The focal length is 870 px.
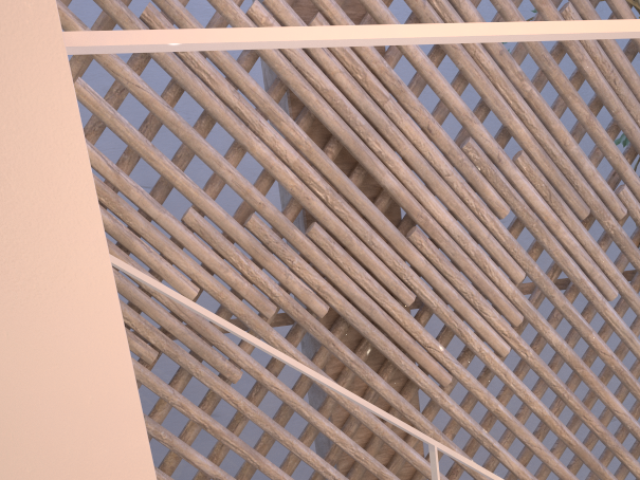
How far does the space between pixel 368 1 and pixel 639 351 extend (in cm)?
106

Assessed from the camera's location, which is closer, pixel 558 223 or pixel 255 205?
pixel 255 205

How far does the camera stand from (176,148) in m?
3.58

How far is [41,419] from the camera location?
51 centimetres

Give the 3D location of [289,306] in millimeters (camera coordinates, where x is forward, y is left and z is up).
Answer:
(2039, 69, -134)

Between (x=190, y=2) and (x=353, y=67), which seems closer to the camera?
(x=353, y=67)

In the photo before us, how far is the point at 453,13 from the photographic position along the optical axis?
7.41ft

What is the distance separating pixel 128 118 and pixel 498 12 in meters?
1.61

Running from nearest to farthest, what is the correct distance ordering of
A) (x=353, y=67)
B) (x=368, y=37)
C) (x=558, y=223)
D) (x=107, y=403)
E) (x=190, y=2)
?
1. (x=107, y=403)
2. (x=368, y=37)
3. (x=353, y=67)
4. (x=558, y=223)
5. (x=190, y=2)

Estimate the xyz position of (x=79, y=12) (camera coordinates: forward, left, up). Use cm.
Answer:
(354, 78, 67)

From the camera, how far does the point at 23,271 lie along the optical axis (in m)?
0.51

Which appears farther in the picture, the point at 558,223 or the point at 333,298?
the point at 558,223

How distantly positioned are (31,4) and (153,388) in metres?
1.44

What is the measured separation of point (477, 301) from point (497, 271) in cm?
9

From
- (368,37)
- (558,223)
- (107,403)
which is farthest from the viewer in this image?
(558,223)

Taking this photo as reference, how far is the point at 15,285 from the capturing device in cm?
51

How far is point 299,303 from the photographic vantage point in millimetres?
2251

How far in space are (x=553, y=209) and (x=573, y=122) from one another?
1814 millimetres

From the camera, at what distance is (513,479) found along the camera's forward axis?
7.54 feet

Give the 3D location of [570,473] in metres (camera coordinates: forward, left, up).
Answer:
(2.31, -0.67, -0.57)

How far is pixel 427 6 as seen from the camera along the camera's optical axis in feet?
7.33

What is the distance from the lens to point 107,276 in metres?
0.52

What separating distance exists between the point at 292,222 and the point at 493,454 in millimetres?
735
